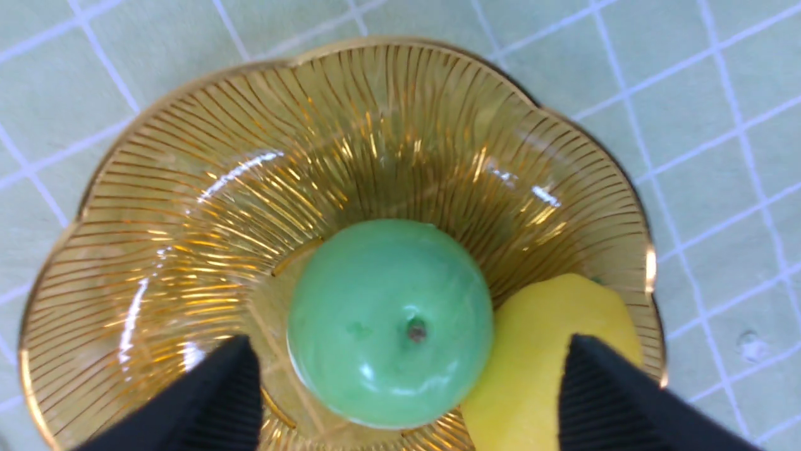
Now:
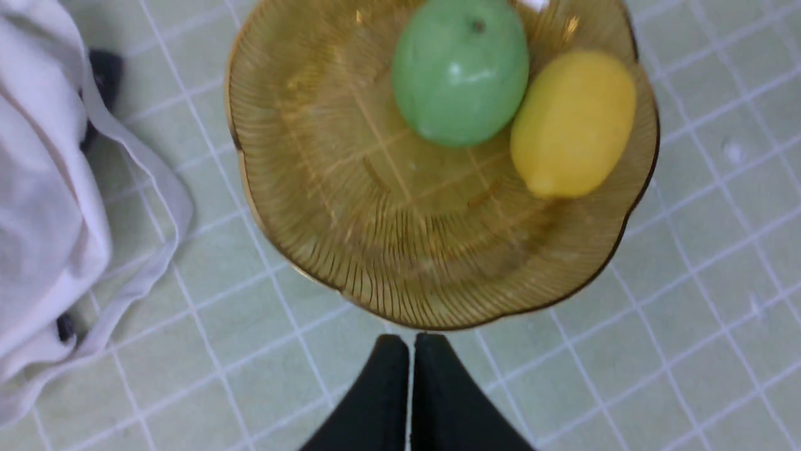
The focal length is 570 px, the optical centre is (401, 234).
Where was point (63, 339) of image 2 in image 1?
out of view
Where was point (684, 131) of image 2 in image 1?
[696, 323]
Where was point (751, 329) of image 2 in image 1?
out of view
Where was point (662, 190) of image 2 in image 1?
hidden
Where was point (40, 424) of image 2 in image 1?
out of view
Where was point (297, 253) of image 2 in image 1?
out of view
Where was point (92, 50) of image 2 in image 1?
out of view
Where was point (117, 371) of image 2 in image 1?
out of view
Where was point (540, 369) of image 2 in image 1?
out of view
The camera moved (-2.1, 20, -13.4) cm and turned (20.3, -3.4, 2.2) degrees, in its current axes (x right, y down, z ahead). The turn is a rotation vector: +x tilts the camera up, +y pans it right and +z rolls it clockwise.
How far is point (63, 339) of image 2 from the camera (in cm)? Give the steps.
Same point in image 1: out of view, so can't triangulate
Estimated depth ≈ 31.2 cm
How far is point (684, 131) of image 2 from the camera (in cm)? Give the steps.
Same point in image 1: (696, 323)
Lens distortion: small
Corrected for the turn = (696, 323) rotated by (-20.3, 3.4, -2.2) degrees = (791, 545)
Parallax in y = 545 − 131 = 414 px
Pixels from centre = 545 − 234 = 311 px
Depth = (focal length × move down − pixels from centre × move ahead) ÷ parallax = (570 × 20 − 311 × (-13.4)) ÷ 414 = (11400 − (-4167.4)) ÷ 414 = 15567.4 ÷ 414 = 37.6 cm
